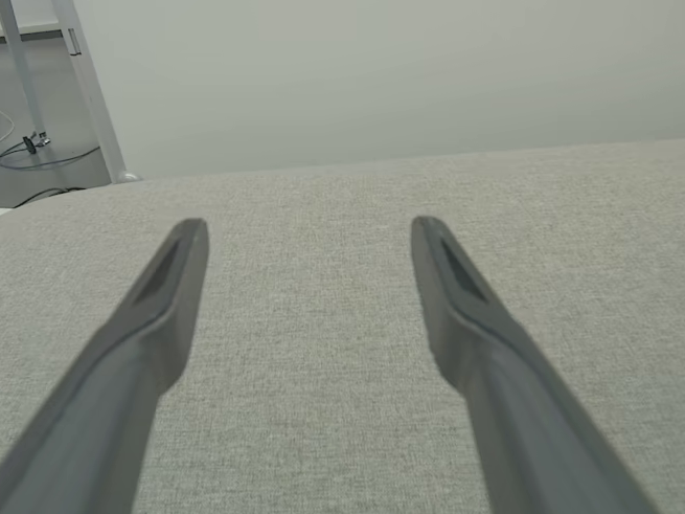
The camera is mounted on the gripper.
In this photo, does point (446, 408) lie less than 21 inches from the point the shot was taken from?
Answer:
yes
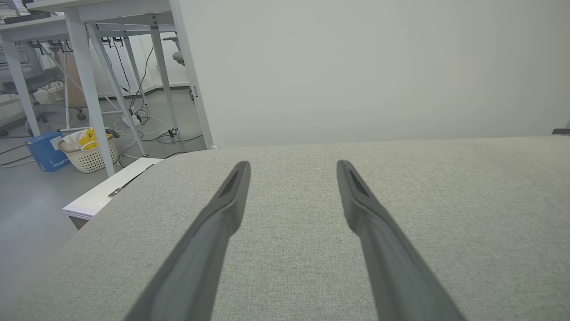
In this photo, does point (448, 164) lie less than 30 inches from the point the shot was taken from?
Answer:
yes
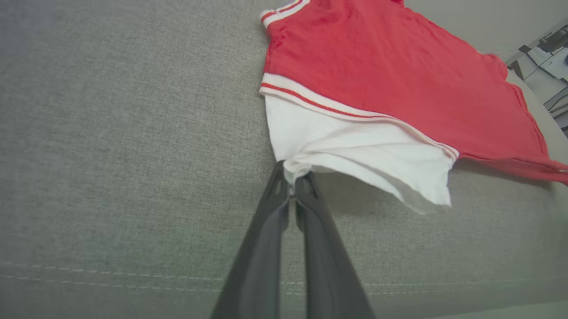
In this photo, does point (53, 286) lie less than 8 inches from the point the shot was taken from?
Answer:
yes
